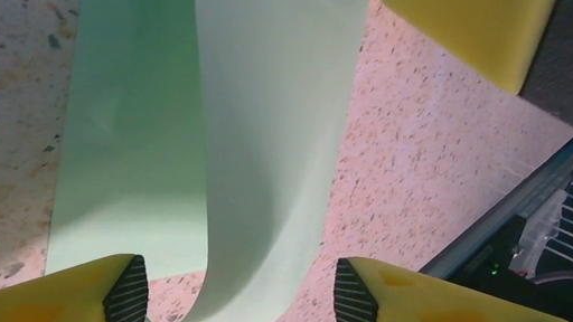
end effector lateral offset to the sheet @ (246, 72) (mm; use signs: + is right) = 1
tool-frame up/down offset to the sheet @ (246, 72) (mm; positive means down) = -28
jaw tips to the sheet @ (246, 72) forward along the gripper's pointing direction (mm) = 47
